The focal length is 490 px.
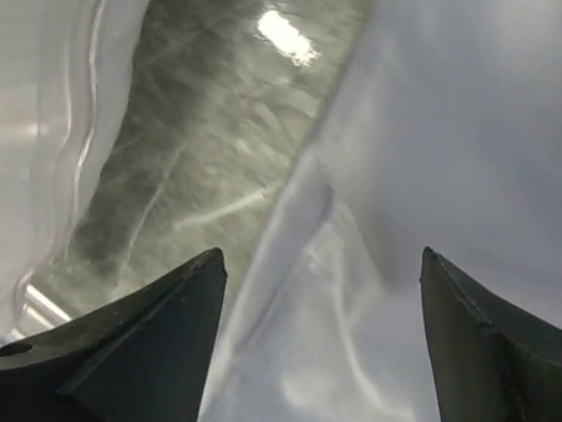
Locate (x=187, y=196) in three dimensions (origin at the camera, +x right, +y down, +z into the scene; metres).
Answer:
(-0.047, -0.007, 0.259)

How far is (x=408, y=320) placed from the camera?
0.245 metres

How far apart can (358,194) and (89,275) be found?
0.585 feet

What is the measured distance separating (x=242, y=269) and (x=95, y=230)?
0.297 feet

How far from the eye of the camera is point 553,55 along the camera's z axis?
0.172 meters

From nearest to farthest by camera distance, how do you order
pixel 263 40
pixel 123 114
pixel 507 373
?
pixel 507 373, pixel 263 40, pixel 123 114

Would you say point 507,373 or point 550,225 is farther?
point 550,225

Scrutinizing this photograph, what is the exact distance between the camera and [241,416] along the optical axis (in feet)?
1.048

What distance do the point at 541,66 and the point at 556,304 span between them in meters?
0.109

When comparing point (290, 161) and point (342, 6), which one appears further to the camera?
point (290, 161)

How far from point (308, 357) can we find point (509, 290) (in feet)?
0.388

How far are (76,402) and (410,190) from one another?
0.559 feet

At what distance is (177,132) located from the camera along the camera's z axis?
24.5 cm

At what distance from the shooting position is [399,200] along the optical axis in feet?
0.718

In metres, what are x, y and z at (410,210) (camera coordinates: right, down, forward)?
(0.059, 0.000, 0.219)

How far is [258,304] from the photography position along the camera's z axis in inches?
10.73

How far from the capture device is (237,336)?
0.289m

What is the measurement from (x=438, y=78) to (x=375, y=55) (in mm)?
27

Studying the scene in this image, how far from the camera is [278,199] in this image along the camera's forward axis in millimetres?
240

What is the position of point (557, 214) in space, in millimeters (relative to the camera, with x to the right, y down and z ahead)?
(115, 1, 191)

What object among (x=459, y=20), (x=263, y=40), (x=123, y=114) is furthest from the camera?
(x=123, y=114)

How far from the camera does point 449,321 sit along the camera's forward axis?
0.360 ft

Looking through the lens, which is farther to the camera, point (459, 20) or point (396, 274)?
point (396, 274)
